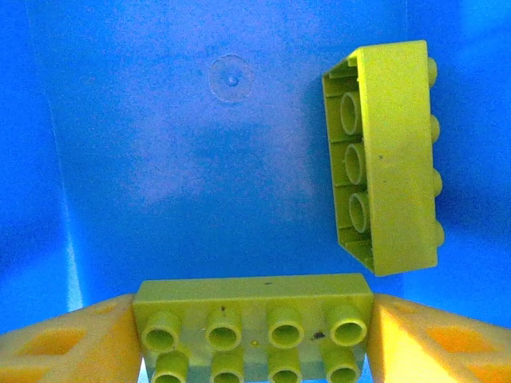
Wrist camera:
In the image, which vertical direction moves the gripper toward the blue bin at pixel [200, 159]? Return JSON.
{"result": "up"}
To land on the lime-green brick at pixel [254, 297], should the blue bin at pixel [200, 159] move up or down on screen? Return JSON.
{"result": "down"}
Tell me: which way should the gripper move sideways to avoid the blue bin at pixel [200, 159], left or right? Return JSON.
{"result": "right"}
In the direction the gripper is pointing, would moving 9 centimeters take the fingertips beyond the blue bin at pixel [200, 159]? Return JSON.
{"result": true}
